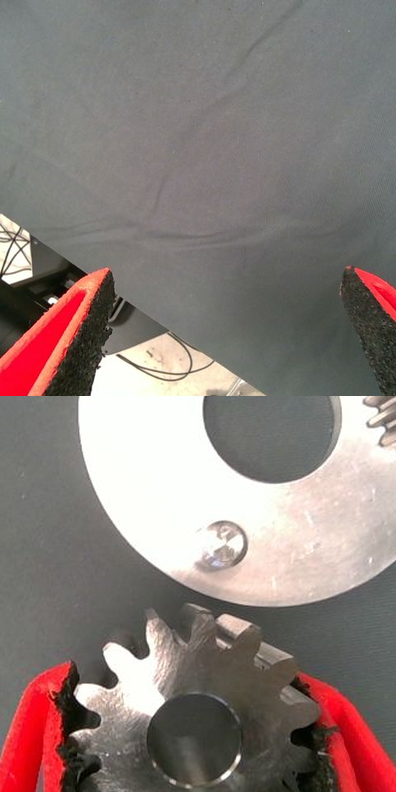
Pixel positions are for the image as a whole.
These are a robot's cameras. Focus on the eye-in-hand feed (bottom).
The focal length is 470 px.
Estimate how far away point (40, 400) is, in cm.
16.6
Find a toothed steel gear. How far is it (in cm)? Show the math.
Position in the image: (194, 742)
Endpoints: (78, 730), (293, 730)
Size in the image = 293 − 78 = 215 px
Real size ≈ 3.5 cm
Depth = focal length × real size / size in the image = 470 × 3.5 / 215 = 7.7 cm
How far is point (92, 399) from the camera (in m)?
0.162
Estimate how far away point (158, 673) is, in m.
0.076
